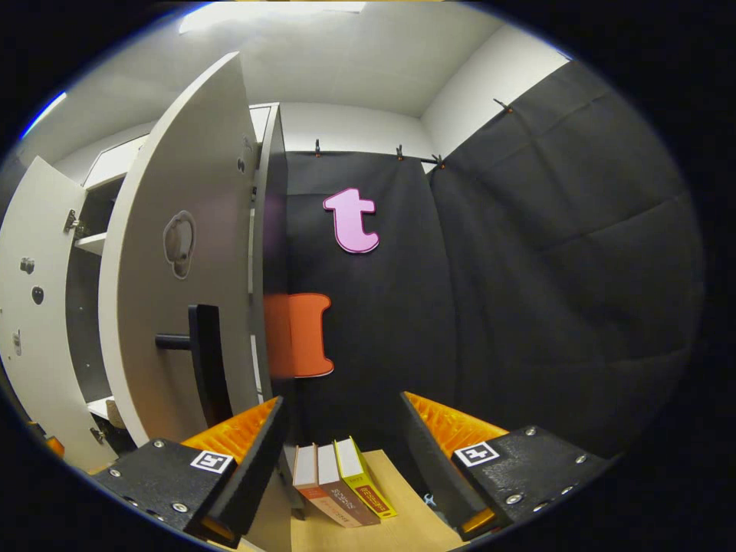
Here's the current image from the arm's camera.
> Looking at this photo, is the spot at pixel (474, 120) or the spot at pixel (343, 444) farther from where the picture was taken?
spot at pixel (474, 120)
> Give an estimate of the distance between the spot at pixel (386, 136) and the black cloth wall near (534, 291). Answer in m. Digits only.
1.598
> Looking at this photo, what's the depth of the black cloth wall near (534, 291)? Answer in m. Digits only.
0.598
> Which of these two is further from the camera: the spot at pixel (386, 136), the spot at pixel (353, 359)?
spot at pixel (386, 136)
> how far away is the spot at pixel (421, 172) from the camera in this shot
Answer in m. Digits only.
1.043
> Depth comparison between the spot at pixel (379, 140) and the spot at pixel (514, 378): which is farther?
spot at pixel (379, 140)
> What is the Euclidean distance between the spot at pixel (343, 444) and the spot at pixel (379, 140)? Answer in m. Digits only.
1.885
